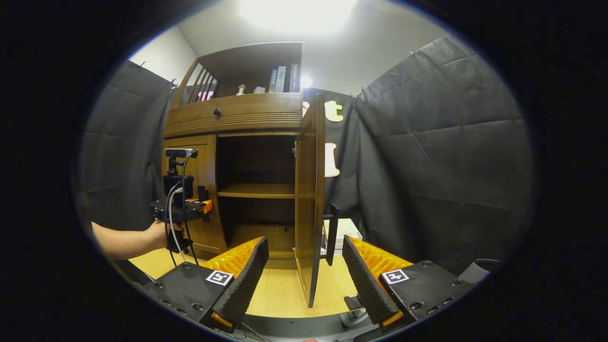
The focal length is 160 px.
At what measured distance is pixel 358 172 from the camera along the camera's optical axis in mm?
1280

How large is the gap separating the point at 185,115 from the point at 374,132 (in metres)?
1.222

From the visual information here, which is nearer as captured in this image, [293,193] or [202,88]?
[293,193]

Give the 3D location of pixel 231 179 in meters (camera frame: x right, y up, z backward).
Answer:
(-0.463, -0.033, -0.873)

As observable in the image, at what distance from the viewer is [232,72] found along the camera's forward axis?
71.4 centimetres

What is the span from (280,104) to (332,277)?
2.521ft

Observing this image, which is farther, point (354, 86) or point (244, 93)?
point (354, 86)

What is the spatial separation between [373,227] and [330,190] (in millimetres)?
502

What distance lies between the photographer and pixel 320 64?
3.825ft

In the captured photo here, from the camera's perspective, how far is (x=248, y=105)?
0.454m

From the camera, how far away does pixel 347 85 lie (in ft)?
4.495

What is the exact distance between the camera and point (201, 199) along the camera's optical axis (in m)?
0.421

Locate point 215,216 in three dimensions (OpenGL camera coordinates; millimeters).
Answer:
(-330, -176, -476)

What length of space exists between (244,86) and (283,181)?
0.698 meters

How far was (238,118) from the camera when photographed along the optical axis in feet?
1.485

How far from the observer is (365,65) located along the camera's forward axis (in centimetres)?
102.4

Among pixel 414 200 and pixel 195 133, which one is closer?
pixel 195 133

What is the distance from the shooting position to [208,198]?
465mm

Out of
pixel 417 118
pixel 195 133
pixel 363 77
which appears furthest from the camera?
pixel 363 77

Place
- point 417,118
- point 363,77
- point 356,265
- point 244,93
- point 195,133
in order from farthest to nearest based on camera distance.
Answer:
point 363,77 → point 244,93 → point 417,118 → point 195,133 → point 356,265

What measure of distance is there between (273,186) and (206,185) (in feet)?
0.960

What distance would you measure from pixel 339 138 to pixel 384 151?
474 millimetres

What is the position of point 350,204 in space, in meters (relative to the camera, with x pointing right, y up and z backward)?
(0.395, -0.303, -1.285)
